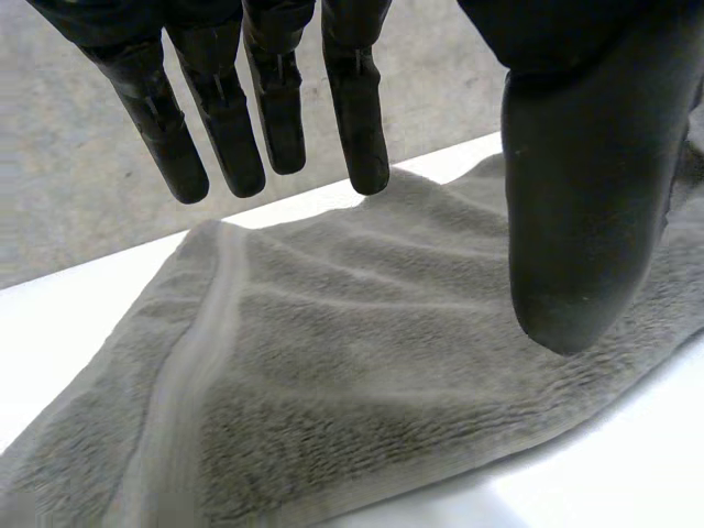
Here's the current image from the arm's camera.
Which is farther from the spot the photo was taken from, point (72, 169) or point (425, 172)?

point (425, 172)

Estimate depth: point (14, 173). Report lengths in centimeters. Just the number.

54.8

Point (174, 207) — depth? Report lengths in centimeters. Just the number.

64.3

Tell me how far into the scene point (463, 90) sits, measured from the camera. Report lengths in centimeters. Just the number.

82.2

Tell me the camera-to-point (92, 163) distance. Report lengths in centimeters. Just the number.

58.4

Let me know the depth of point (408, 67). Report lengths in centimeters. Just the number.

75.8

